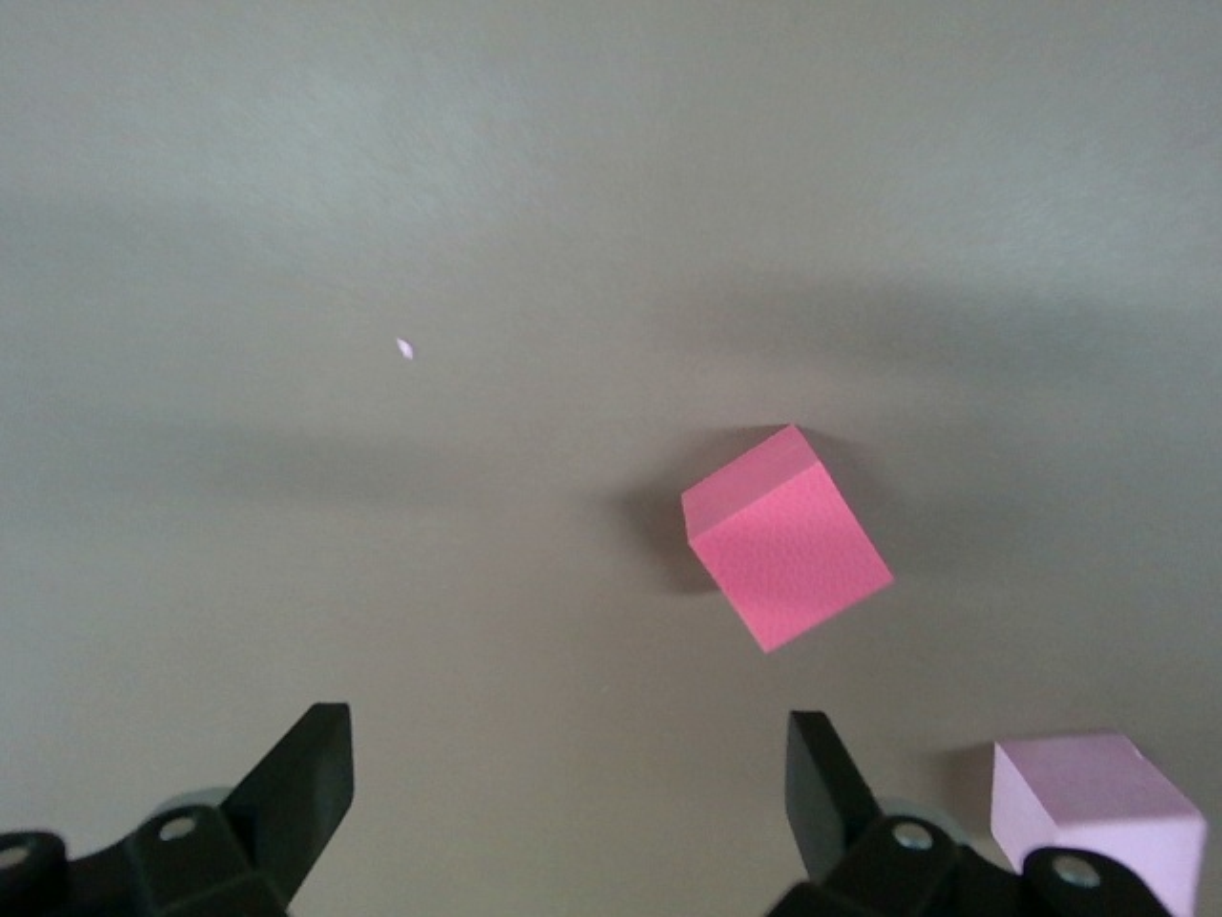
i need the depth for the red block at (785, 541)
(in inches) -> 11.1 inches.
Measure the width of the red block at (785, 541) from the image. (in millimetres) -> 59 millimetres.
